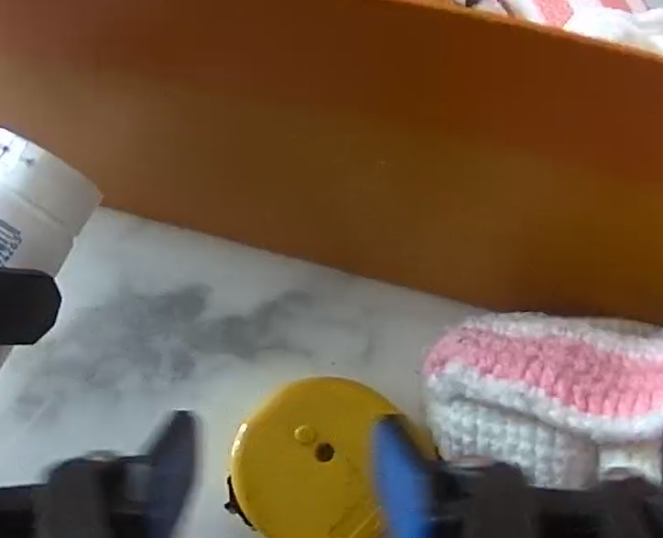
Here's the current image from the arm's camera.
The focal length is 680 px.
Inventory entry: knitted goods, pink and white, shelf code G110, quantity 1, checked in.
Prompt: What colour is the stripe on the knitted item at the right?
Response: The stripe on the knitted item is pink.

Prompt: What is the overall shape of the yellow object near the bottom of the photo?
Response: Round, like a disc

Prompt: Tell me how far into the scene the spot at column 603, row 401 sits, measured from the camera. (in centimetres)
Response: 13.8cm

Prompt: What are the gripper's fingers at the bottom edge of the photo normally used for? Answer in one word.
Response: Grasping

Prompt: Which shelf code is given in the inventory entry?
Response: Shelf code G110

